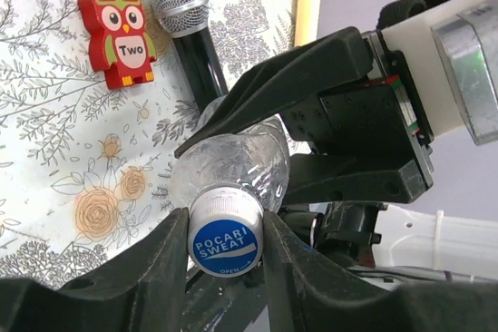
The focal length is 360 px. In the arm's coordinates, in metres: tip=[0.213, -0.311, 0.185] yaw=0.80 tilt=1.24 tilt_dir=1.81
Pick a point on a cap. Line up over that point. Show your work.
Cap: at (225, 227)
Where the gripper would land: (25, 208)
Gap right in the image: about -0.016 m (as if seen from straight overhead; perspective puts the point's pixel right of the landing spot)
Gap up in the image: about -0.002 m
Image right, in the arm's axes = (cos(yaw), sin(yaw)) = (cos(0.80), sin(0.80)) = (0.697, 0.717)
Image up, in the arm's axes = (-sin(yaw), cos(yaw)) = (-0.717, 0.697)
Move = gap right * image right + gap up * image up = -0.016 * (0.697, 0.717) + (-0.002) * (-0.717, 0.697) = (-0.010, -0.013) m
Goal = tip + move = (0.213, -0.311) + (-0.010, -0.013) = (0.203, -0.324) m
Distance to move = sqrt((-0.010)^2 + (-0.013)^2) = 0.016 m
Lined up before the move (within 0.02 m)? 0.016 < 0.02, so yes
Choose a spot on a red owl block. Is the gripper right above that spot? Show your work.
Red owl block: at (122, 52)
Where the gripper would land: (25, 208)
Gap right in the image: about 0.057 m
Gap up in the image: about 0.121 m
Image right, in the arm's axes = (cos(yaw), sin(yaw)) = (cos(0.80), sin(0.80)) = (0.697, 0.717)
Image up, in the arm's axes = (-sin(yaw), cos(yaw)) = (-0.717, 0.697)
Move = gap right * image right + gap up * image up = 0.057 * (0.697, 0.717) + 0.121 * (-0.717, 0.697) = (-0.047, 0.125) m
Goal = tip + move = (0.213, -0.311) + (-0.047, 0.125) = (0.166, -0.186) m
Distance to move = sqrt((-0.047)^2 + 0.125^2) = 0.134 m
Lined up (within 0.02 m)? 0.134 >= 0.02, so no
